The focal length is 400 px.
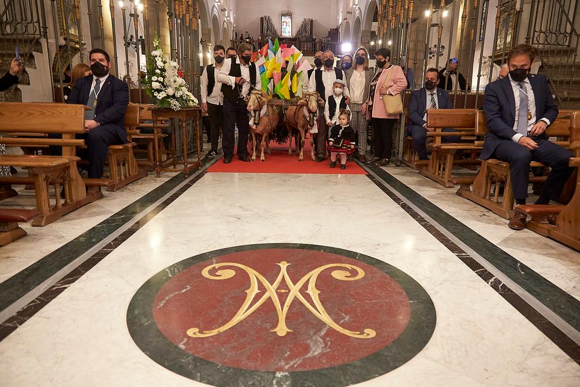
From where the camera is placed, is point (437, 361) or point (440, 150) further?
point (440, 150)

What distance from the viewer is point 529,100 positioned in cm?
372

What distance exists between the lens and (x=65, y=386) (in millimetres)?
1354

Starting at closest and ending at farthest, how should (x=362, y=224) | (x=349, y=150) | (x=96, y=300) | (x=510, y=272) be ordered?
1. (x=96, y=300)
2. (x=510, y=272)
3. (x=362, y=224)
4. (x=349, y=150)

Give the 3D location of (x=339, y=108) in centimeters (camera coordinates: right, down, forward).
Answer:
(71, -122, 584)

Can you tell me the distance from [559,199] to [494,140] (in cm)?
96

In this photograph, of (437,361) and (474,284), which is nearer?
(437,361)

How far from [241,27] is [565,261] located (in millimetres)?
28665

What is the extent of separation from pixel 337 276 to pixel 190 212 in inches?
67.3

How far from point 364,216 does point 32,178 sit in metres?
3.13

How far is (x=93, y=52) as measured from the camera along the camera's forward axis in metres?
4.35

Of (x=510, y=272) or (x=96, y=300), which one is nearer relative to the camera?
(x=96, y=300)

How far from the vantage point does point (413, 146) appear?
19.7ft

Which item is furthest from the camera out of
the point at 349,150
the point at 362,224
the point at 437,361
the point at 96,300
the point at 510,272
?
the point at 349,150

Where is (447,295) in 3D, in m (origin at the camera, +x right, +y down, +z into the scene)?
(0.79, 0.51, 2.04)

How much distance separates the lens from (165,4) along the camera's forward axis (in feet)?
42.7

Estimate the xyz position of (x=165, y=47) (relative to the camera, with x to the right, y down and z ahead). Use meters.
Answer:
(-3.96, -4.63, 12.83)

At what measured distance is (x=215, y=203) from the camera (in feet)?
12.4

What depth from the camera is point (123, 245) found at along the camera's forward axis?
2.68m

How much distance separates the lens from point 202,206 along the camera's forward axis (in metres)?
3.69

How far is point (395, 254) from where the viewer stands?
257 cm

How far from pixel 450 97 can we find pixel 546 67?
2135 millimetres

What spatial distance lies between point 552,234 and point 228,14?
23.2m
